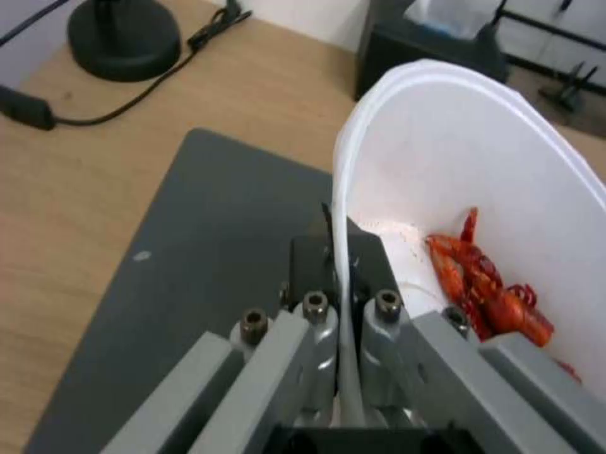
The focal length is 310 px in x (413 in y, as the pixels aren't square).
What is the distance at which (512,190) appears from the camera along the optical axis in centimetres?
20.7

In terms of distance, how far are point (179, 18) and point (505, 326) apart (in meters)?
0.562

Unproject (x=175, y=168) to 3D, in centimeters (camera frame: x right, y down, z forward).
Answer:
(-15.0, -5.2, 35.8)

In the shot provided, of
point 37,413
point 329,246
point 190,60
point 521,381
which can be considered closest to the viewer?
point 521,381

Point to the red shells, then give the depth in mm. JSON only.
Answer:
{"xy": [486, 289], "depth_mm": 213}

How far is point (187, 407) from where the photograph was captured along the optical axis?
0.069m

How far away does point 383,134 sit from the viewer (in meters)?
0.187

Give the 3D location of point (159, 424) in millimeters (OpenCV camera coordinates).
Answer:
(-31, 32, 65)

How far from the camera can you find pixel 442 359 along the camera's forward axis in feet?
0.245

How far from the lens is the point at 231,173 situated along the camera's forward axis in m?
0.370

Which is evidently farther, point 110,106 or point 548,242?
point 110,106

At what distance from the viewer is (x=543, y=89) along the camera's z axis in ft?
8.113

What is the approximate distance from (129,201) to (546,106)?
2976 millimetres

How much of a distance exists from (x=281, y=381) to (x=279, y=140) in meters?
0.365

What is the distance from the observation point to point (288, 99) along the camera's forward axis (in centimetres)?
46.5

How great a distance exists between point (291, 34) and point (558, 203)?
18.84 inches

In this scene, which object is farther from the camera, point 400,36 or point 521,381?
point 400,36

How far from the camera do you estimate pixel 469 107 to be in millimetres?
187
